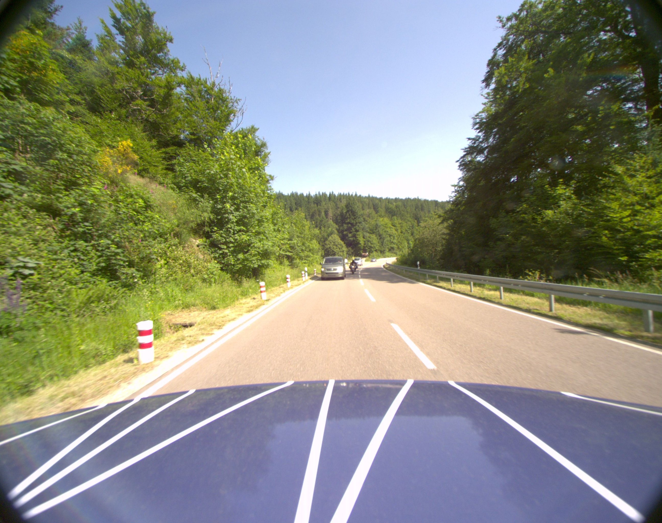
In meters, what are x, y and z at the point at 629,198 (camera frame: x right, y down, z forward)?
(11.26, -2.49, 8.81)

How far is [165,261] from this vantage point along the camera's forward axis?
9230 millimetres

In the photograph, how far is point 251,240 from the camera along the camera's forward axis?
12491mm

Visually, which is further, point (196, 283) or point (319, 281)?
point (319, 281)

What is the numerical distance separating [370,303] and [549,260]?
9.65 metres

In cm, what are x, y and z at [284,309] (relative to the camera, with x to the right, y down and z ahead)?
(-172, 162, 835)

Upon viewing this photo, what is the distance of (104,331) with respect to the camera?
5212 millimetres

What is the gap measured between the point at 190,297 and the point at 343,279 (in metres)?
12.4

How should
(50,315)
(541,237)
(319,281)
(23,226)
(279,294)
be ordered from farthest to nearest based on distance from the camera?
1. (319,281)
2. (541,237)
3. (279,294)
4. (23,226)
5. (50,315)

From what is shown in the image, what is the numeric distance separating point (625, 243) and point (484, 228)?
1789cm

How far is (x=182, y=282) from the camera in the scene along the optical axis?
9.08 m

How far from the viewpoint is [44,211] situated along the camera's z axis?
6.62 m

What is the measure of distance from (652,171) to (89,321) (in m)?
19.2

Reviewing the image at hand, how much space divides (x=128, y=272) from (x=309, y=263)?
83.9 feet

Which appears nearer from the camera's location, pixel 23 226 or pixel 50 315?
pixel 50 315

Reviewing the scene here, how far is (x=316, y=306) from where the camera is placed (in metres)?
8.59

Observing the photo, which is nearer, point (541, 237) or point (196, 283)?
point (196, 283)

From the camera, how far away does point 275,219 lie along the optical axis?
62.1ft

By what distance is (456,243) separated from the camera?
4102 cm

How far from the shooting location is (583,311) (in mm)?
7078

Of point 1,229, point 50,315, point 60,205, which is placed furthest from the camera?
point 60,205

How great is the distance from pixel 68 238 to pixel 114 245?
153cm

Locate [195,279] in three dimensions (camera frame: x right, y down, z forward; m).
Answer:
(-5.76, 0.65, 9.81)
